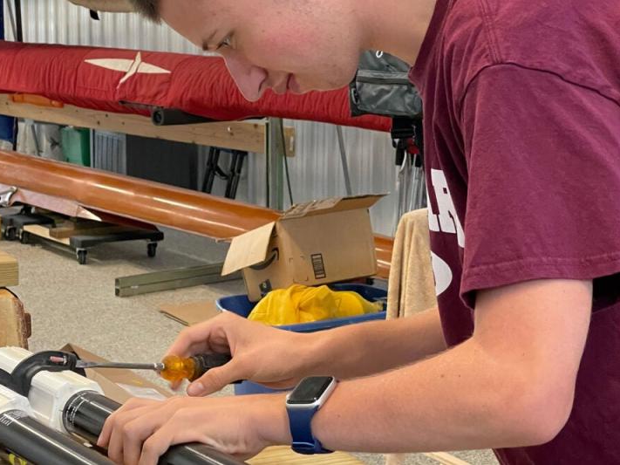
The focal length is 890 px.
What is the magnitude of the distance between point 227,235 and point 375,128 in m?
0.81

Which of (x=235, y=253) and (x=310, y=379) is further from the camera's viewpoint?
(x=235, y=253)

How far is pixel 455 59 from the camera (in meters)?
0.75

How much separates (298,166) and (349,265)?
2.35 m

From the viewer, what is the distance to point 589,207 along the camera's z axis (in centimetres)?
68

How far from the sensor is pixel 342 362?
115cm

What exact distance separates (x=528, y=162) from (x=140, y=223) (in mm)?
4311

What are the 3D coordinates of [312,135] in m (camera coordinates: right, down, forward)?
(0.02, -0.59, 5.41)

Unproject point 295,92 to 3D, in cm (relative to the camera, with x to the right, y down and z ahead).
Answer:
(-2, -16, 103)

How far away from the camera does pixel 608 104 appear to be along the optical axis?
70 cm

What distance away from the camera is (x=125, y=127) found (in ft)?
16.9

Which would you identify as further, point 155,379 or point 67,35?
point 67,35

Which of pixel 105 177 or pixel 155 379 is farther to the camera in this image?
pixel 105 177

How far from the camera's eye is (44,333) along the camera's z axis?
3466mm

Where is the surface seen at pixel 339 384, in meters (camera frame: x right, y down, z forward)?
(0.03, 0.14, 0.83)

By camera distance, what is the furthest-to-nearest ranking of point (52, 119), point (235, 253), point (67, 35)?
point (67, 35) → point (52, 119) → point (235, 253)

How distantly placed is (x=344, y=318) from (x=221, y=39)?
1.85 m

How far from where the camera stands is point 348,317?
269 cm

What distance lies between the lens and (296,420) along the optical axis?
808 millimetres

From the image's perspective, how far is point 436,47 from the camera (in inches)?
32.6

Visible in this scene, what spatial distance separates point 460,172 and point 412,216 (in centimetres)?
146

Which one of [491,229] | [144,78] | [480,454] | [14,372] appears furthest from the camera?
[144,78]

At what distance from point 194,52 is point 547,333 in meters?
5.82
